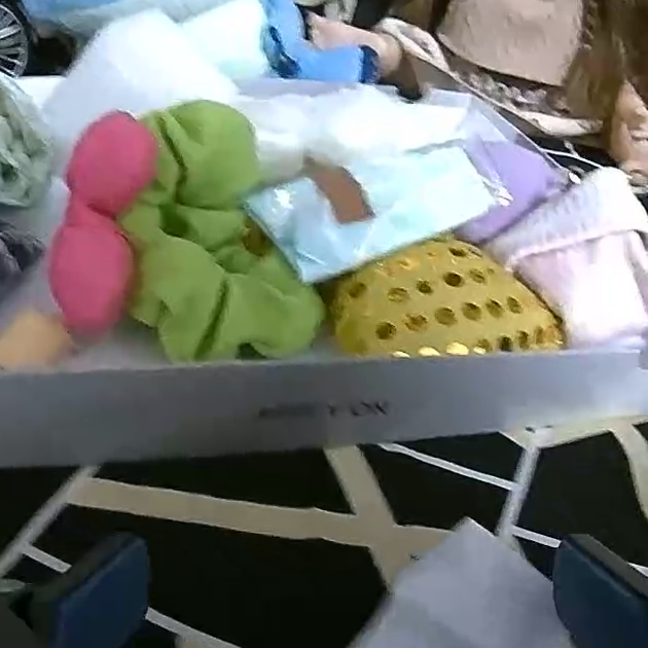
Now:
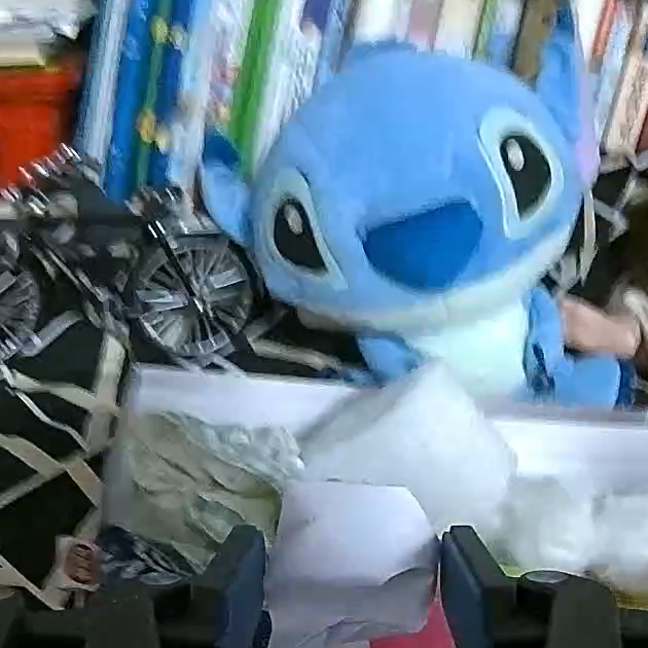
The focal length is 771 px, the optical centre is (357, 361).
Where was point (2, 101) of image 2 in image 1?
out of view
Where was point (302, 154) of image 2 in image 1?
out of view
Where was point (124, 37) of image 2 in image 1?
out of view
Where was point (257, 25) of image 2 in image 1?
out of view
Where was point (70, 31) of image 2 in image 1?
out of view
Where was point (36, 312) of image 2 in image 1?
out of view
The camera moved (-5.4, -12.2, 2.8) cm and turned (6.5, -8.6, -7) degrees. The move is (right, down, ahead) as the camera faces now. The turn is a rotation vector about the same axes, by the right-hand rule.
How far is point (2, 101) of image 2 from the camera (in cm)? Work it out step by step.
In image 1: out of view, so can't triangulate
Depth by eye ≈ 32.7 cm
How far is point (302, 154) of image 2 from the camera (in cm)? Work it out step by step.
In image 1: out of view, so can't triangulate
Depth by eye ≈ 30.7 cm
